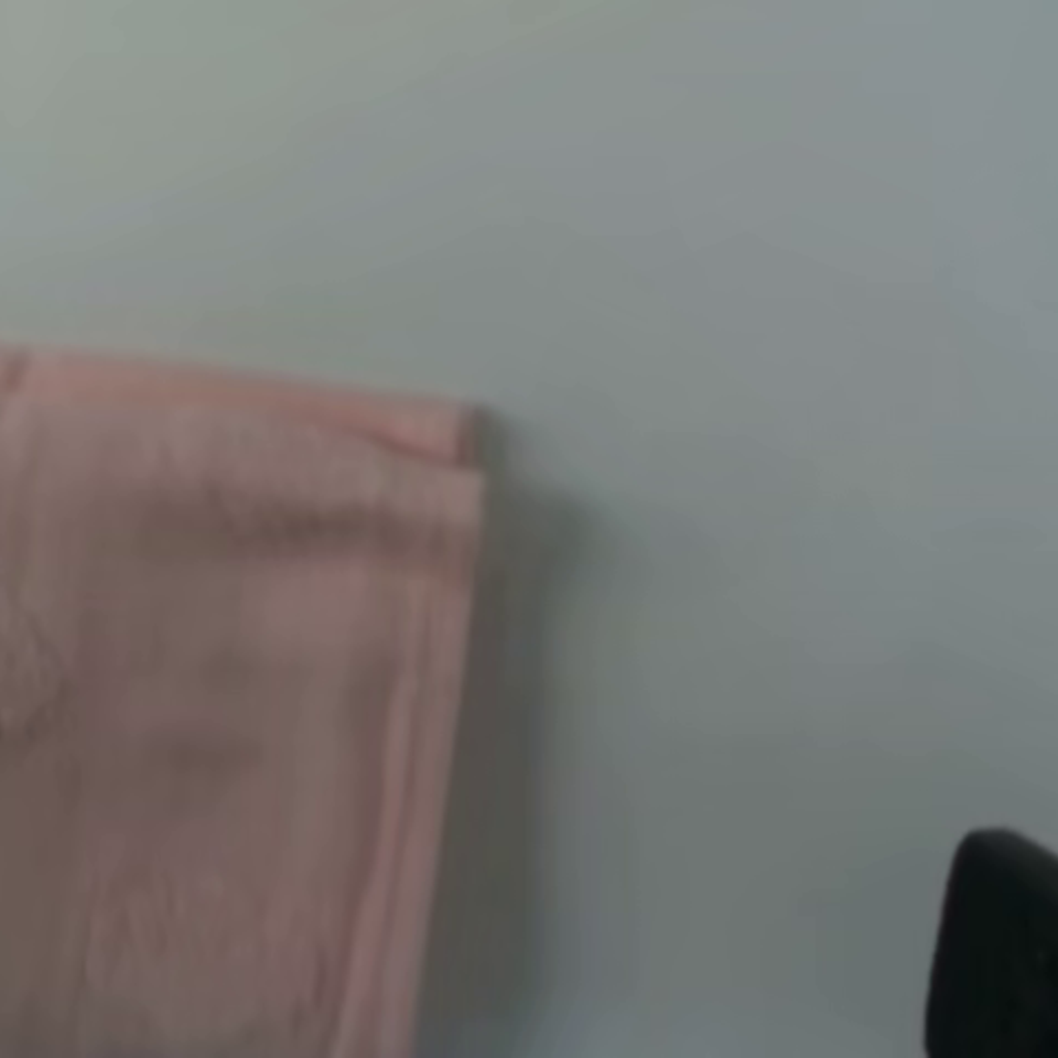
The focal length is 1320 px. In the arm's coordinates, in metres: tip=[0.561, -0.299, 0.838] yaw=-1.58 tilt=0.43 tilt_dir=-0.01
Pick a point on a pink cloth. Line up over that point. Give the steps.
Pink cloth: at (100, 633)
Where the gripper would land: (388, 745)
Offset right in the picture: about -0.049 m
Offset up in the picture: about 0.020 m
Picture right, in the arm's axes = (cos(yaw), sin(yaw)) = (cos(-1.58), sin(-1.58)) = (-0.009, -1.000)
Picture up, in the arm's axes = (-sin(yaw), cos(yaw)) = (1.000, -0.009)
Move = offset right * picture right + offset up * picture up = -0.049 * (-0.009, -1.000) + 0.020 * (1.000, -0.009) = (0.020, 0.049) m
Target = tip + move = (0.561, -0.299) + (0.020, 0.049) = (0.581, -0.250) m
Distance to move = sqrt(0.020^2 + 0.049^2) = 0.053 m
Lined up to begin with (within 0.02 m)? 0.053 >= 0.02, so no
